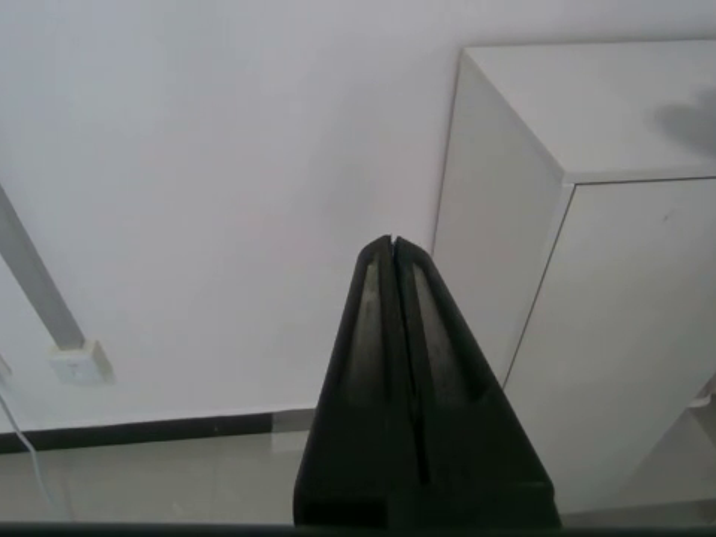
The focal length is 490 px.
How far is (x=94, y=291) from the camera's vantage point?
63.8 cm

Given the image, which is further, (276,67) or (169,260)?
(169,260)

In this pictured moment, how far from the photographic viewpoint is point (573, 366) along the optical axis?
0.432 meters

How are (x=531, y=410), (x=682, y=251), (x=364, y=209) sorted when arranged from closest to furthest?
1. (x=682, y=251)
2. (x=531, y=410)
3. (x=364, y=209)

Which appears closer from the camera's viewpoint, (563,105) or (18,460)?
(563,105)

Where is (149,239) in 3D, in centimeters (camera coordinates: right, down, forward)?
(-25.8, -3.6, 59.6)

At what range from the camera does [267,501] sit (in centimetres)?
81.1

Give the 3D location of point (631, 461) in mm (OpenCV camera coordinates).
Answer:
(345, 244, 607)

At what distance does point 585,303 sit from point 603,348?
2.85 inches

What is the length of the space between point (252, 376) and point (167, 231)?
30.3 centimetres

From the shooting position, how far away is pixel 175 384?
0.779 meters

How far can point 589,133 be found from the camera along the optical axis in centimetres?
32.2

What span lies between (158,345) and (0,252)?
0.787 ft

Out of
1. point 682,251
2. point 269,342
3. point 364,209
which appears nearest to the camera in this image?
point 682,251

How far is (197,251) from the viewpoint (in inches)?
24.25

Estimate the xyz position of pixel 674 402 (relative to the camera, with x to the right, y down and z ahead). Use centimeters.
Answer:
(33.6, 14.2, 51.0)

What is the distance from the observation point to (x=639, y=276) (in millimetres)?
361

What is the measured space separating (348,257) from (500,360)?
289 mm

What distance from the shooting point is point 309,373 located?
0.805 meters

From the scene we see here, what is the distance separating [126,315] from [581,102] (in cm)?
61.0

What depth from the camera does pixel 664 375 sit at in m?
0.467

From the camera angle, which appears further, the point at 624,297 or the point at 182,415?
the point at 182,415

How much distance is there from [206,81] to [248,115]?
52 mm
